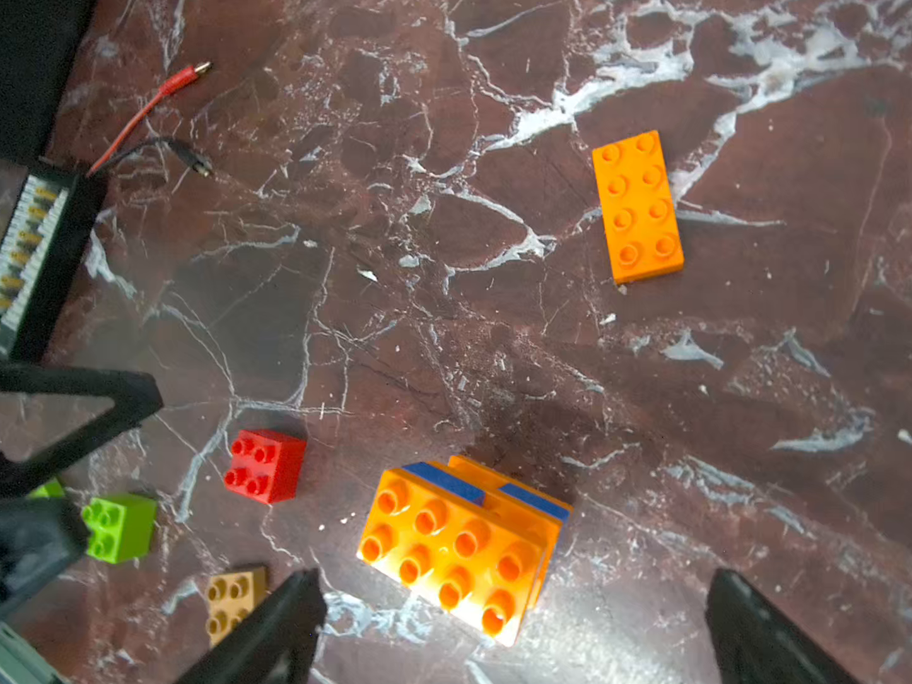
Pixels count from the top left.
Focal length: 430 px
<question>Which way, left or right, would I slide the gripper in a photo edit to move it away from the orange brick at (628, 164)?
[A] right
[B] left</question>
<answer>[B]</answer>
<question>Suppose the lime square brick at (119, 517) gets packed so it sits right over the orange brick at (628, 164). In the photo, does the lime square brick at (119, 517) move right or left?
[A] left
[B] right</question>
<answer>[B]</answer>
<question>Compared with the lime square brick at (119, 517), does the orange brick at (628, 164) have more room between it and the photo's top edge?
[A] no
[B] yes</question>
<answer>[A]</answer>
